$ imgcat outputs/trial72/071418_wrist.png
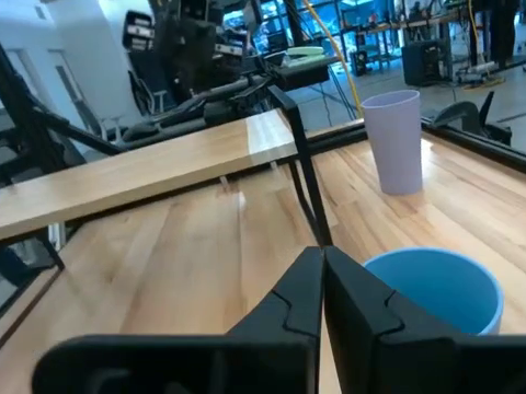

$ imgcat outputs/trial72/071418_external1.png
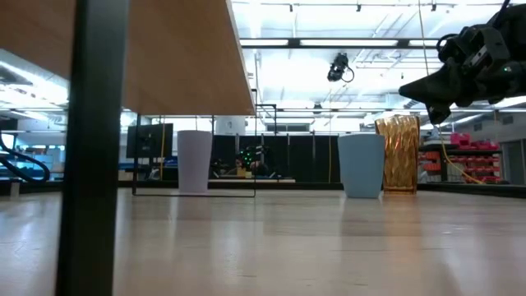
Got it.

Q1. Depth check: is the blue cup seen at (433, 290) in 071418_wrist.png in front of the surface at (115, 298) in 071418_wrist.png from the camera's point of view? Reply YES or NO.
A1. YES

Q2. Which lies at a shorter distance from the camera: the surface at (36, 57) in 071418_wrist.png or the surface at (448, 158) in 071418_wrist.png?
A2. The surface at (448, 158) in 071418_wrist.png

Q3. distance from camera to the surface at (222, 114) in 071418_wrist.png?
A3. 27.3 inches

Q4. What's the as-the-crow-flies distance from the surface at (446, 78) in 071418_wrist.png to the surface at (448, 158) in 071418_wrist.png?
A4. 149.7 inches

